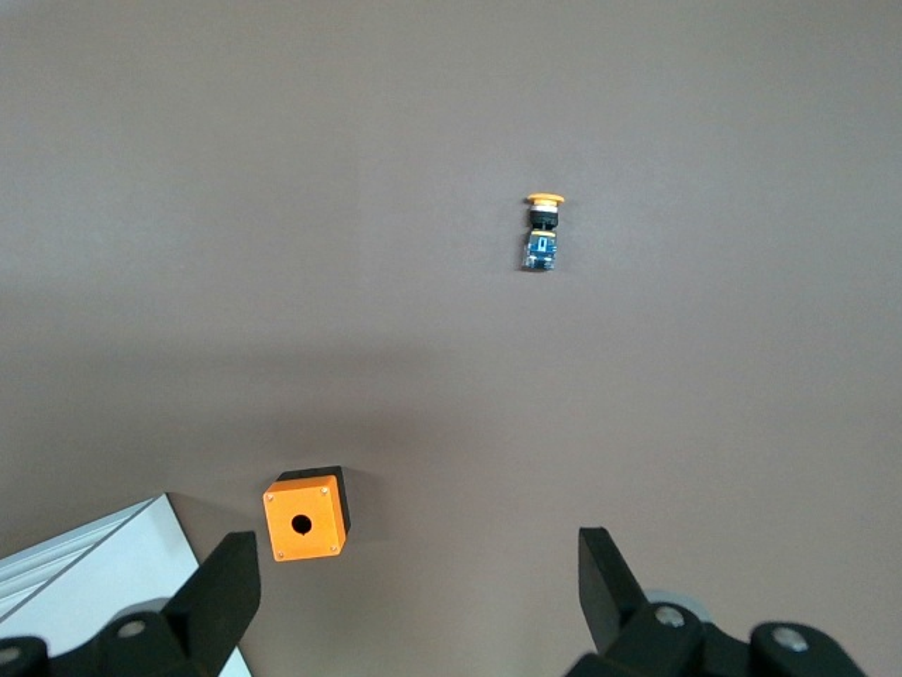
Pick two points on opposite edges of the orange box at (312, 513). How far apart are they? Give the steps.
Real size ≈ 8.4 cm
Opposite edges: (267, 520), (346, 508)
Apparent size = √((346 − 267)² + (520 − 508)²) = 80 px
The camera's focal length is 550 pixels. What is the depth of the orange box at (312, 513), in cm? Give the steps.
Depth = focal length × real size / apparent size = 550 × 8.4 / 80 = 57.8 cm
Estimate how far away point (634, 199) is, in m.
0.59
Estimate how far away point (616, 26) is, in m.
0.56
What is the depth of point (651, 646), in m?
0.10
